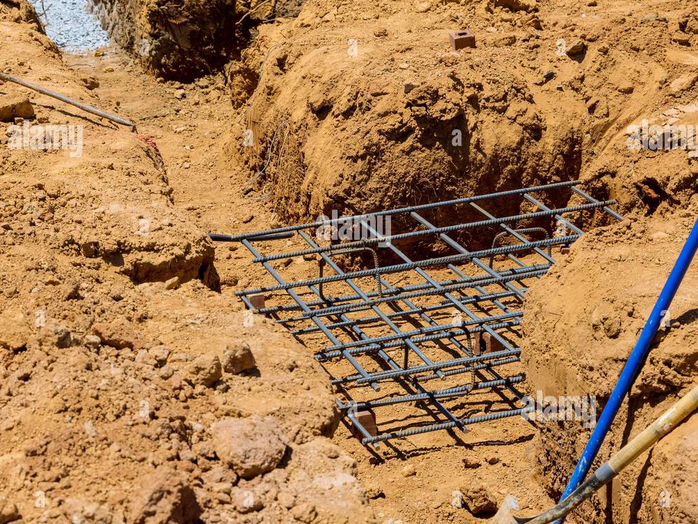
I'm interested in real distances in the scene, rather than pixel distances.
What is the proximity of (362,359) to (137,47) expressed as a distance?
928 cm

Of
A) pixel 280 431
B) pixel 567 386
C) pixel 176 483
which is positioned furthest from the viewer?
pixel 567 386

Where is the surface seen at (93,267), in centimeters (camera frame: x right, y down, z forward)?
(-169, 3, 616)

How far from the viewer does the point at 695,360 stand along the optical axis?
185 inches

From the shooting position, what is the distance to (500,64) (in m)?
9.54

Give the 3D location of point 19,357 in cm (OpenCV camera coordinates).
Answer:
(-169, 49, 480)

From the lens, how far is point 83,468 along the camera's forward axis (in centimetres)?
403

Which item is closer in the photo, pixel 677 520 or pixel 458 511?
pixel 677 520

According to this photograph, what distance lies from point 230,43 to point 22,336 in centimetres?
1020

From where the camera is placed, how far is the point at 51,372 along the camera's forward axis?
15.2 feet

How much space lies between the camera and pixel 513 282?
842 centimetres

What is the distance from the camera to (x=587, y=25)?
32.1 ft

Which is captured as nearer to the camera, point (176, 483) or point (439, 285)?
point (176, 483)

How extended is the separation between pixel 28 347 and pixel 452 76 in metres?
5.59

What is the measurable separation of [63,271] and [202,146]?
7116 mm

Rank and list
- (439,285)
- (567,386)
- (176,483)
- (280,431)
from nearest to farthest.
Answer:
(176,483) < (280,431) < (567,386) < (439,285)

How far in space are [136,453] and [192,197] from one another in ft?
24.3

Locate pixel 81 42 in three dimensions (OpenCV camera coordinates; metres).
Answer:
(-4.90, -4.02, 17.10)

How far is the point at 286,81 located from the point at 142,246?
4.87 m

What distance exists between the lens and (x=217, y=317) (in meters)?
5.83

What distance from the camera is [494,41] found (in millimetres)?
9999

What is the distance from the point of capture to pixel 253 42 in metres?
12.7

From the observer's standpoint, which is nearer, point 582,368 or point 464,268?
point 582,368
